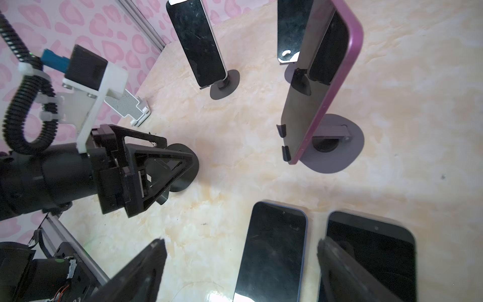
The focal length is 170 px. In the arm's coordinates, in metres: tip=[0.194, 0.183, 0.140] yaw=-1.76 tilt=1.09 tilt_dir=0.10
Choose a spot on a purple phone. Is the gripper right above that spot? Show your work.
Purple phone: pixel (331, 46)
Spot straight below the gripper: (290, 254)
Offset right in the picture: about 0.076 m
Offset up in the picture: about 0.105 m
Picture right, in the arm's axes = (cos(yaw), sin(yaw)) = (cos(-1.76), sin(-1.76)) = (-0.188, -0.982)
Picture up, in the arm's axes = (-sin(yaw), cos(yaw)) = (0.982, -0.188)
Move = offset right * picture right + offset up * picture up = 0.076 * (-0.188, -0.982) + 0.105 * (0.982, -0.188) = (0.089, -0.094) m
Target = tip + move = (0.194, 0.183) + (0.089, -0.094) = (0.283, 0.089) m
Distance to move = sqrt(0.089^2 + (-0.094)^2) = 0.129 m
Lined up (within 0.02 m)? 0.129 >= 0.02, so no
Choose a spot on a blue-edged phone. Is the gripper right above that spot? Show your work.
Blue-edged phone: pixel (272, 258)
Spot straight below the gripper: (290, 254)
Offset right in the picture: about -0.022 m
Offset up in the picture: about -0.003 m
Picture right, in the arm's axes = (cos(yaw), sin(yaw)) = (cos(-1.76), sin(-1.76)) = (-0.188, -0.982)
Picture up, in the arm's axes = (-sin(yaw), cos(yaw)) = (0.982, -0.188)
Move = offset right * picture right + offset up * picture up = -0.022 * (-0.188, -0.982) + (-0.003) * (0.982, -0.188) = (0.001, 0.022) m
Target = tip + move = (0.194, 0.183) + (0.001, 0.022) = (0.195, 0.205) m
Distance to move = sqrt(0.001^2 + 0.022^2) = 0.022 m
Lined up (within 0.02 m)? 0.022 >= 0.02, so no
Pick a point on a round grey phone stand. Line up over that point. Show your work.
Round grey phone stand: pixel (336, 147)
Spot straight below the gripper: (290, 254)
Offset right in the picture: about 0.078 m
Offset up in the picture: about 0.115 m
Picture right, in the arm's axes = (cos(yaw), sin(yaw)) = (cos(-1.76), sin(-1.76)) = (-0.188, -0.982)
Picture up, in the arm's axes = (-sin(yaw), cos(yaw)) = (0.982, -0.188)
Move = offset right * picture right + offset up * picture up = 0.078 * (-0.188, -0.982) + 0.115 * (0.982, -0.188) = (0.098, -0.098) m
Target = tip + move = (0.194, 0.183) + (0.098, -0.098) = (0.292, 0.085) m
Distance to move = sqrt(0.098^2 + (-0.098)^2) = 0.139 m
Lined up to begin with (within 0.02 m)? 0.139 >= 0.02, so no
